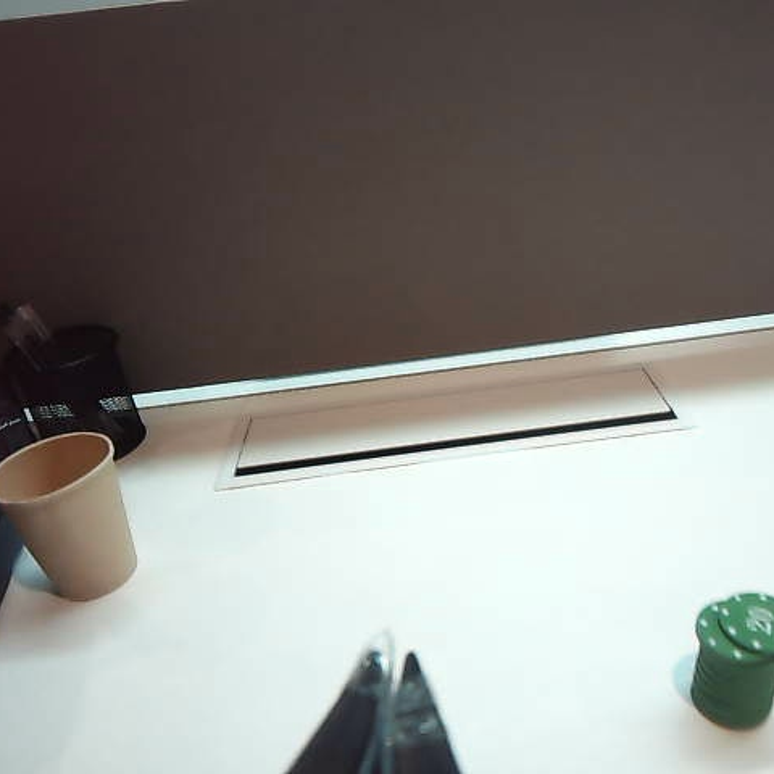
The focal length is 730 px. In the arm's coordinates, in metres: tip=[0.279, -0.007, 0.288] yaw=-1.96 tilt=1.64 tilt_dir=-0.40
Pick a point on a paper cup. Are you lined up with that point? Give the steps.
Paper cup: pixel (65, 513)
Going straight down, the gripper lands: below the picture
Offset right in the picture ≈ -0.259 m
Offset up in the picture ≈ 0.307 m
Picture right, in the arm's axes = (cos(yaw), sin(yaw)) = (cos(-1.96), sin(-1.96)) = (-0.379, -0.925)
Picture up, in the arm's axes = (-sin(yaw), cos(yaw)) = (0.925, -0.379)
Move = offset right · picture right + offset up · picture up = -0.259 · (-0.379, -0.925) + 0.307 · (0.925, -0.379) = (0.382, 0.123) m
Goal = tip + move = (0.279, -0.007) + (0.382, 0.123) = (0.661, 0.116) m
Distance to move = √(0.382² + 0.123²) = 0.401 m
Lined up (within 0.02 m)? 0.401 ≥ 0.02, so no
